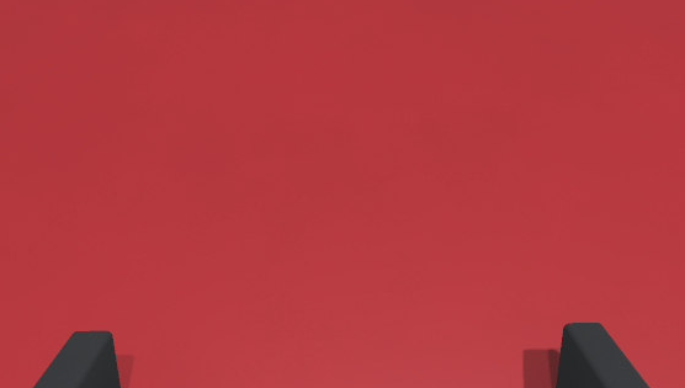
How far does pixel (x=269, y=3) lie from the point of view of this shot? A rough figure will do.
Answer: Its depth is about 21 centimeters.
Could you estimate how far pixel (x=52, y=95) is from the camera? A rough figure will do.
Answer: It's roughly 18 centimeters from the lens.
Which is closest to the camera between pixel (x=662, y=240) and pixel (x=258, y=373)?
Answer: Pixel (x=258, y=373) is nearer the lens.
Are the camera and pixel (x=99, y=229) separated by more than 30 centimeters?
Answer: no
Depth reading at pixel (x=69, y=267)? A rough figure will do.
Answer: 14 centimeters or so.
